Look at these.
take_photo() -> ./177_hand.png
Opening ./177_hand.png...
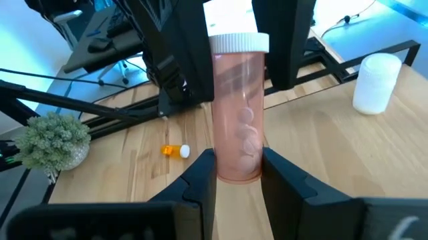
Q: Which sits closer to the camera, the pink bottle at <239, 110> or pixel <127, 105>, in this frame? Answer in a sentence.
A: The pink bottle at <239, 110> is closer to the camera.
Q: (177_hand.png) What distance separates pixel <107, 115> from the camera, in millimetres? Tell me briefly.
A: 547 mm or so.
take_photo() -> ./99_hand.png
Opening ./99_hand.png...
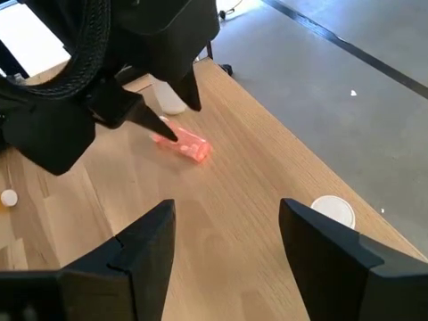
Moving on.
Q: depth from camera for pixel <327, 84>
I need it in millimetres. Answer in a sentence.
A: The camera is 1664 mm from pixel <327, 84>.
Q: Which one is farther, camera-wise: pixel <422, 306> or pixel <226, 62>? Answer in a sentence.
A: Pixel <226, 62>, it's more distant.
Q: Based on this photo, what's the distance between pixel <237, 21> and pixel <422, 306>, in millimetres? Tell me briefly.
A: About 2360 mm apart.
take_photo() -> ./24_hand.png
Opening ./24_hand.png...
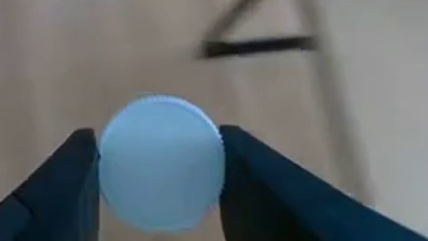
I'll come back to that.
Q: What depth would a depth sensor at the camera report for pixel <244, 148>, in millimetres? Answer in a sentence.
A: It's about 97 mm away.
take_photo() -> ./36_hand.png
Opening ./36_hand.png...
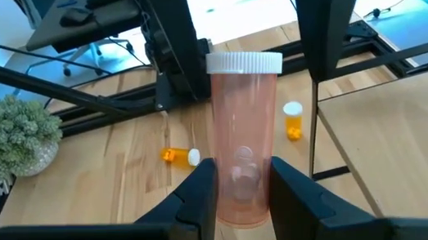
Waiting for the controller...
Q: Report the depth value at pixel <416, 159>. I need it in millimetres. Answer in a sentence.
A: It's 195 mm away.
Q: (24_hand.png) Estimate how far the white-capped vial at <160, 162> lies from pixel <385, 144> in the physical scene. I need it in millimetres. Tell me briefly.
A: Around 133 mm, point to point.
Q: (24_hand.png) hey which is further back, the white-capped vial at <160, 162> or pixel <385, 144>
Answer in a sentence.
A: It's pixel <385, 144>.
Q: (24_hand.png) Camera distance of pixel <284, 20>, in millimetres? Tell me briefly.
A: Close to 382 mm.
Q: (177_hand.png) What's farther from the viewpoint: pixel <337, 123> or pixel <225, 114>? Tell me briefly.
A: Looks like pixel <337, 123>.
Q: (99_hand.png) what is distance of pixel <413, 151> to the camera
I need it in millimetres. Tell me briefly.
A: Looks like 1361 mm.
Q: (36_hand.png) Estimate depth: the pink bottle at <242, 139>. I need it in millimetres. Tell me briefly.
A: Roughly 94 mm from the viewpoint.
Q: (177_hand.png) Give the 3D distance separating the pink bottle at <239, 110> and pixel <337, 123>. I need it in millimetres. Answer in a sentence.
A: It's about 203 mm.
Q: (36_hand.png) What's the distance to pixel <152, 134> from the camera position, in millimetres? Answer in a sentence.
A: It's about 498 mm away.
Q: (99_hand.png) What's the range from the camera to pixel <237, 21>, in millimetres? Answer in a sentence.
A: It's roughly 2149 mm from the lens.
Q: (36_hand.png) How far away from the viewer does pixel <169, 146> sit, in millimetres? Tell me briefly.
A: Approximately 466 mm.
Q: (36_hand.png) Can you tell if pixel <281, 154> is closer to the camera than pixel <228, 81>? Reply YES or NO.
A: NO.
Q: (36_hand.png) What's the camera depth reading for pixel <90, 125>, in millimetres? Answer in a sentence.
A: The camera is 546 mm from pixel <90, 125>.
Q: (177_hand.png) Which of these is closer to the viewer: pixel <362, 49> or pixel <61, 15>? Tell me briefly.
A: Going with pixel <362, 49>.
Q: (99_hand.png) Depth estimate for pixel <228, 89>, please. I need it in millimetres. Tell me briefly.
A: Close to 340 mm.
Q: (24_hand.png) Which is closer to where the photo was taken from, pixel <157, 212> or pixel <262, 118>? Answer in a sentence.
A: It's pixel <157, 212>.
